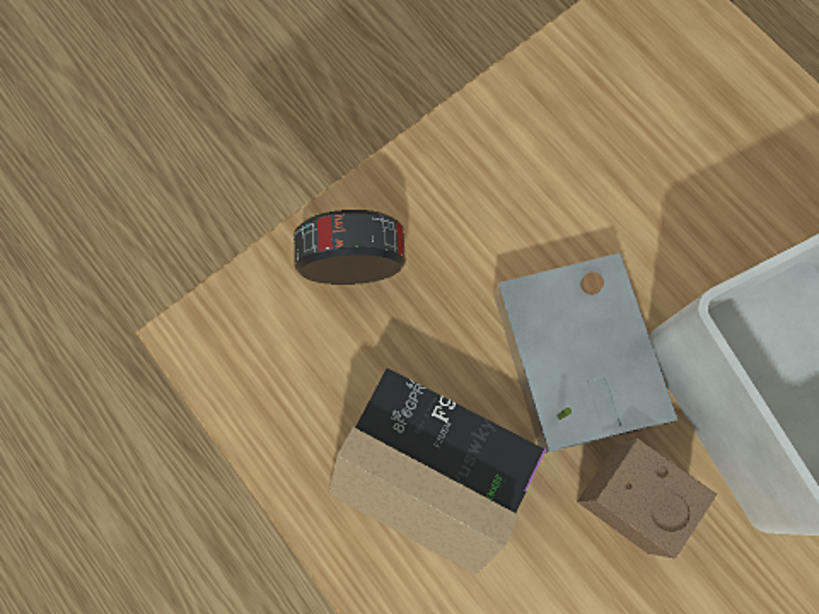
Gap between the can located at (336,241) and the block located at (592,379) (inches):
2.8
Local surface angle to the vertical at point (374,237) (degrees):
61
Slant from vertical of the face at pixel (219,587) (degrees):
90
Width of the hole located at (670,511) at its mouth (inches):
1.0
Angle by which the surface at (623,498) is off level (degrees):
1
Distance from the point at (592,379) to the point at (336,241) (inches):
8.4
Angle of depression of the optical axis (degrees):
76
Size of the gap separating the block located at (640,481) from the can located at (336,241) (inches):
8.2
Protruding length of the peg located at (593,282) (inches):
0.3
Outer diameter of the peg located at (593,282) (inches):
0.6
